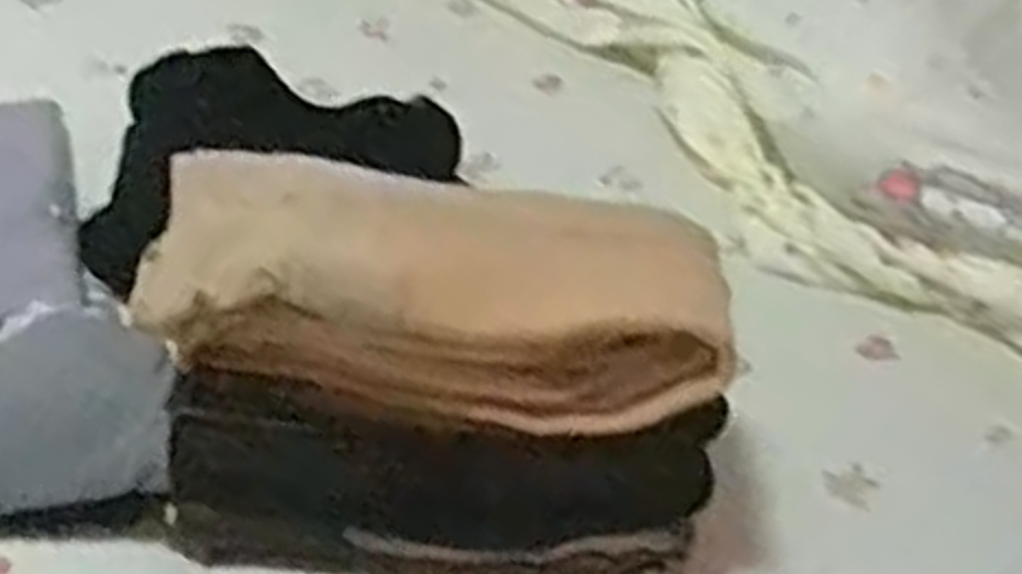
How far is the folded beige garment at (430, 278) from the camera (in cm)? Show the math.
Edges: (142, 259), (737, 350)
True size ≈ 31.7 cm
Apparent size = √((737 - 142)² + (350 - 259)²) = 602 px
Focal length ≈ 1410 px
Distance = focal length · true size / apparent size = 1410 · 31.7 / 602 = 74.2 cm
